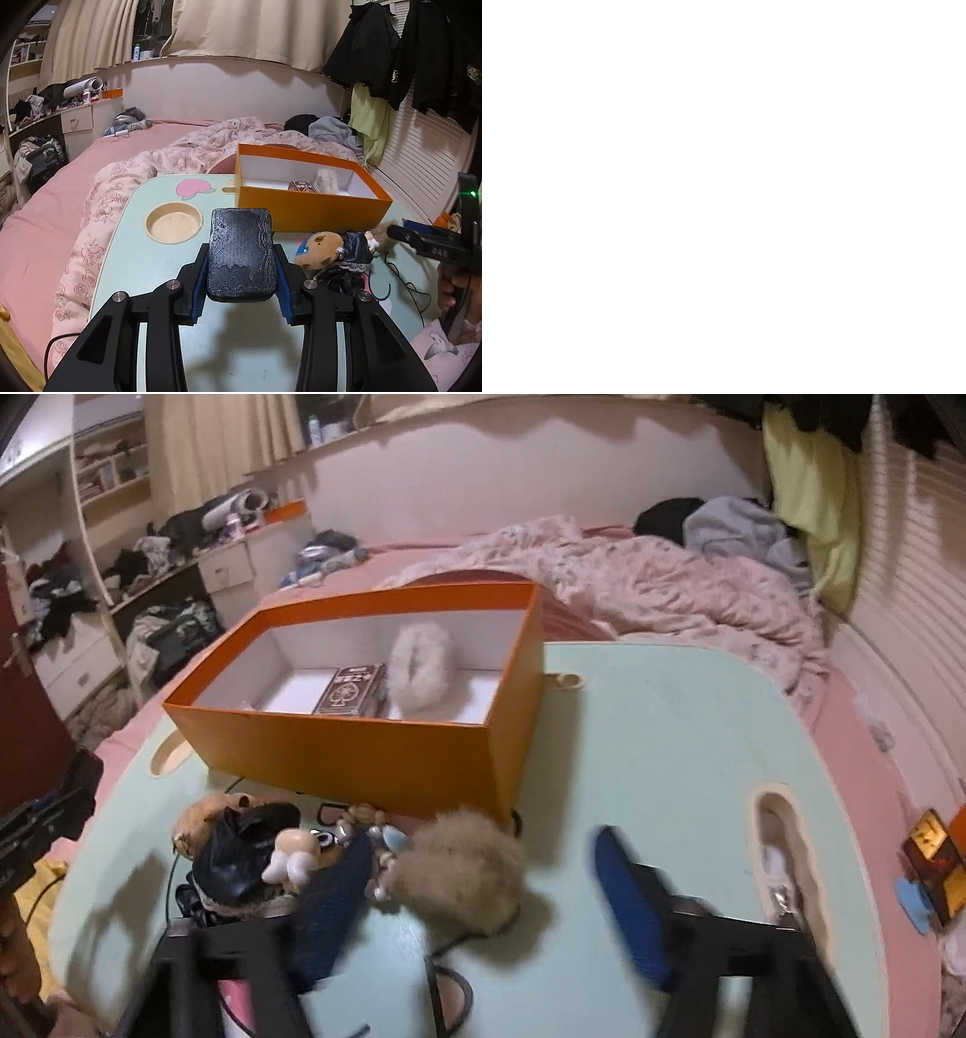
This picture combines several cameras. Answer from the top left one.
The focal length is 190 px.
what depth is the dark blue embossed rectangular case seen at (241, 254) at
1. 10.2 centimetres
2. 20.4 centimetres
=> 1
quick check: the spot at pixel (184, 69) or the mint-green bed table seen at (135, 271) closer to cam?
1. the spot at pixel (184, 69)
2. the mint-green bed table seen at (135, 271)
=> 2
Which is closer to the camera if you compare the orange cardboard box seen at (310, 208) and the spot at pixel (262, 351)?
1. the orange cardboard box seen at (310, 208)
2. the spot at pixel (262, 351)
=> 2
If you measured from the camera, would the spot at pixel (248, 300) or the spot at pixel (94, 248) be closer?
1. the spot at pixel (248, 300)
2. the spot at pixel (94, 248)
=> 1
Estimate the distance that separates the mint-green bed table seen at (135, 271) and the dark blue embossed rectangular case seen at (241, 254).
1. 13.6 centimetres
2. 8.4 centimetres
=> 1
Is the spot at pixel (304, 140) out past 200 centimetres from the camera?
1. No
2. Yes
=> 1
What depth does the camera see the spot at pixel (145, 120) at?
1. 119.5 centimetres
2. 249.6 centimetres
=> 1
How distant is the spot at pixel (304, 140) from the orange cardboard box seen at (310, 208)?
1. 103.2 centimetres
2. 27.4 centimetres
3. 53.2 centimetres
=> 1
